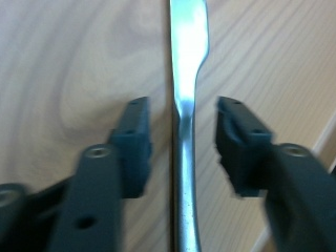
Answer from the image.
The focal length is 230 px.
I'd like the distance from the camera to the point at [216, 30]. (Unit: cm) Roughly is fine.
about 13 centimeters

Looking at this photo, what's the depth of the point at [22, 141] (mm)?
about 98 millimeters

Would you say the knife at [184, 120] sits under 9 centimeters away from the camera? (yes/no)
no

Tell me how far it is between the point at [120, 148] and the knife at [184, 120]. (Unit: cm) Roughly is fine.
about 4 centimeters

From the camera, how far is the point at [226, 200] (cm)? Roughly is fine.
about 14 centimeters

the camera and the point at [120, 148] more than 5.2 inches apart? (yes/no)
no

